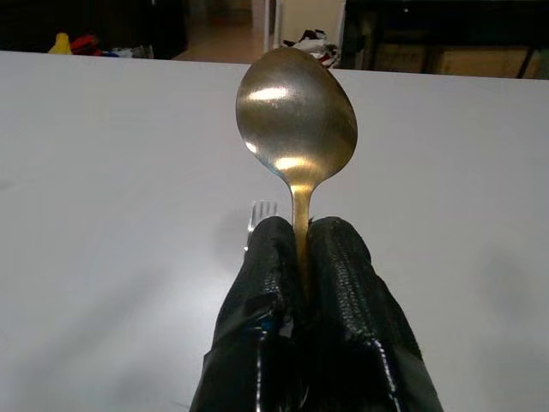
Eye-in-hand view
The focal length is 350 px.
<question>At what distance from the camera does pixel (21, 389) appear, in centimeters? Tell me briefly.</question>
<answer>The z-distance from the camera to pixel (21, 389) is 19.7 centimeters.</answer>
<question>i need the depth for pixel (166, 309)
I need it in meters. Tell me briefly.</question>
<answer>In this image, the depth of pixel (166, 309) is roughly 0.237 meters.</answer>
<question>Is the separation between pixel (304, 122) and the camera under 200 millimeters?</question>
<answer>Yes</answer>
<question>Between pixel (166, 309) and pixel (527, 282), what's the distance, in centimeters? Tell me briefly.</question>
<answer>A string stretched from pixel (166, 309) to pixel (527, 282) would measure 25.4 centimeters.</answer>
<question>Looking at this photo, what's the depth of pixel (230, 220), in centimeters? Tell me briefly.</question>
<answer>In camera coordinates, pixel (230, 220) has a depth of 30.9 centimeters.</answer>
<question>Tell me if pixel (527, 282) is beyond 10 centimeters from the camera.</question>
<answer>Yes</answer>
